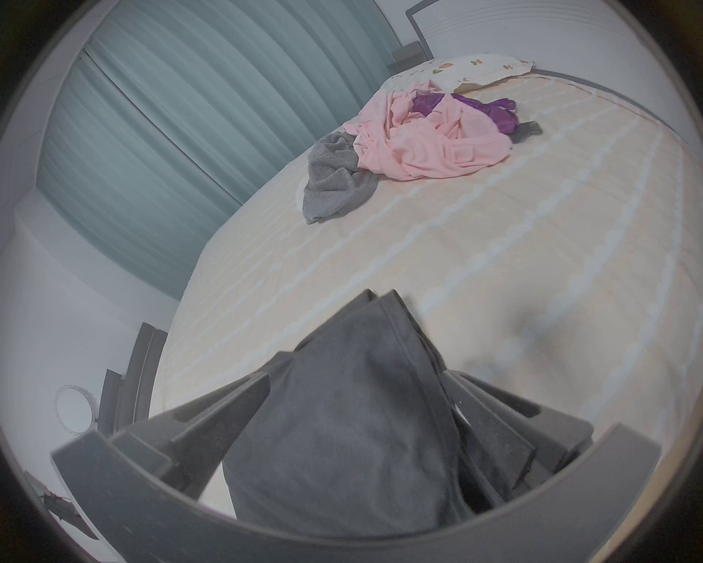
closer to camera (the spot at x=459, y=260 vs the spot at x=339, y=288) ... spot at x=459, y=260
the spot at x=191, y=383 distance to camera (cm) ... 33
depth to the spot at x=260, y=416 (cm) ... 17
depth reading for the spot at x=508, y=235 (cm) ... 15
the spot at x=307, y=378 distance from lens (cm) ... 17
